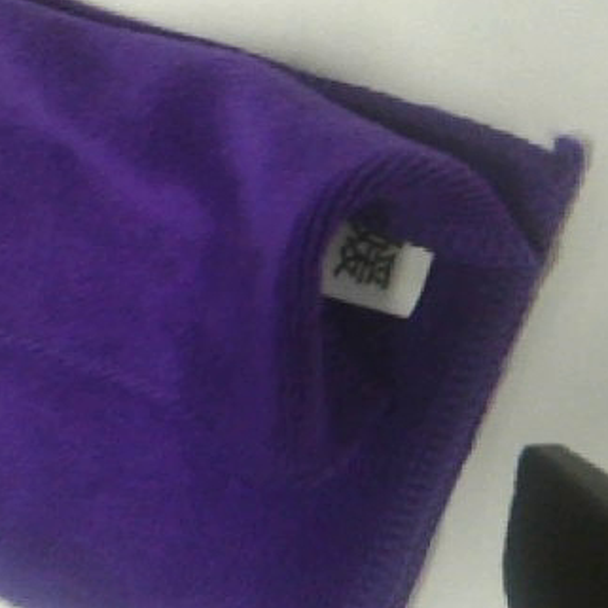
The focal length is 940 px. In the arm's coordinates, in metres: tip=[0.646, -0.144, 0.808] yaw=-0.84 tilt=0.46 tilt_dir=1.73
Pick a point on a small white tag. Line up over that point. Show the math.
Small white tag: pixel (379, 264)
Where the gripper would land: (297, 420)
Gap right in the picture ≈ 0.013 m
Gap up in the picture ≈ 0.028 m
Picture right, in the arm's axes = (cos(yaw), sin(yaw)) = (cos(-0.84), sin(-0.84)) = (0.667, -0.745)
Picture up, in the arm's axes = (-sin(yaw), cos(yaw)) = (0.745, 0.667)
Move = gap right * picture right + gap up * picture up = 0.013 * (0.667, -0.745) + 0.028 * (0.745, 0.667) = (0.030, 0.009) m
Goal = tip + move = (0.646, -0.144) + (0.030, 0.009) = (0.676, -0.135) m
Distance to move = sqrt(0.030^2 + 0.009^2) = 0.031 m
Lined up before moving (within 0.02 m)? 0.031 >= 0.02, so no
